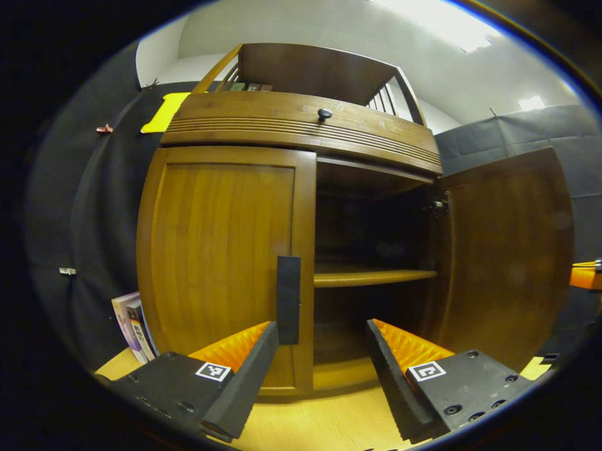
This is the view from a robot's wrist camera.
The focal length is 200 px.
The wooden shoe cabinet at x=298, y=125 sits 30 cm from the camera.
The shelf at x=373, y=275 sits 37 cm from the camera.
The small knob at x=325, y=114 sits 29 cm from the camera.
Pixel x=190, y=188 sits 26 cm from the camera.
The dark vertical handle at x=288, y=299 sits 26 cm from the camera.
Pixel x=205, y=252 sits 26 cm from the camera.
